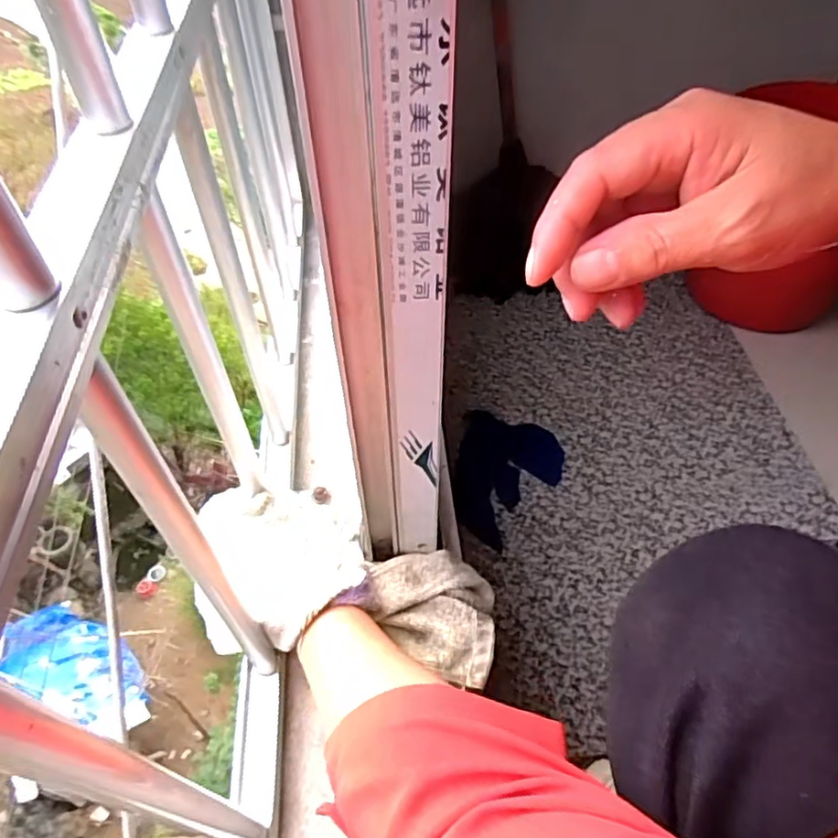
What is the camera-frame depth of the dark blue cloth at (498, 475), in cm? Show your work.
Edge pixels: (498, 418), (498, 553)
Physical span parallel to the image plane ≈ 22.2 cm
Span in the image = 553 - 418 = 135 px
Focal length ≈ 600 px
Depth = focal length · physical span / span in the image = 600 · 22.2 / 135 = 98.7 cm
